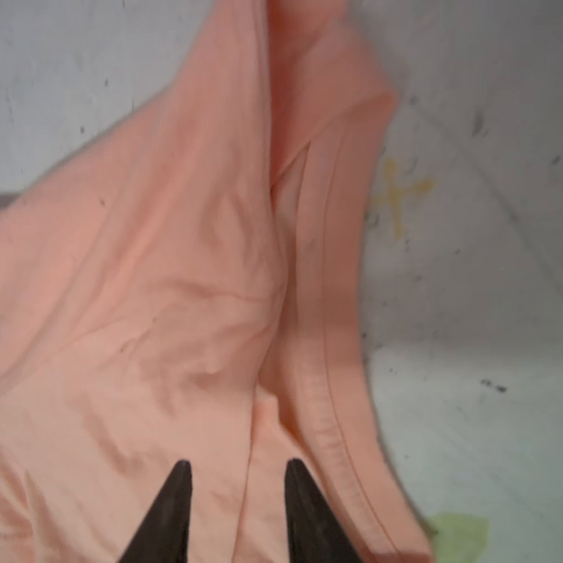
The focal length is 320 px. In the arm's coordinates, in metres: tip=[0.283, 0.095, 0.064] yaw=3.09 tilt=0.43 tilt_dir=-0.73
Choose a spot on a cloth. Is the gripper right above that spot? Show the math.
Cloth: at (107, 329)
Where the gripper would land: (269, 405)
Offset right in the image ≈ -0.075 m
Offset up in the image ≈ 0.025 m
Image right, in the arm's axes = (cos(yaw), sin(yaw)) = (cos(3.09), sin(3.09)) = (-0.999, 0.052)
Image up, in the arm's axes = (-sin(yaw), cos(yaw)) = (-0.052, -0.999)
Move = offset right × image right + offset up × image up = -0.075 × (-0.999, 0.052) + 0.025 × (-0.052, -0.999) = (0.074, -0.029) m
Goal = tip + move = (0.283, 0.095) + (0.074, -0.029) = (0.357, 0.066) m
Length of the move = √(0.074² + (-0.029)²) = 0.079 m
Lined up (within 0.02 m)? 0.079 ≥ 0.02, so no
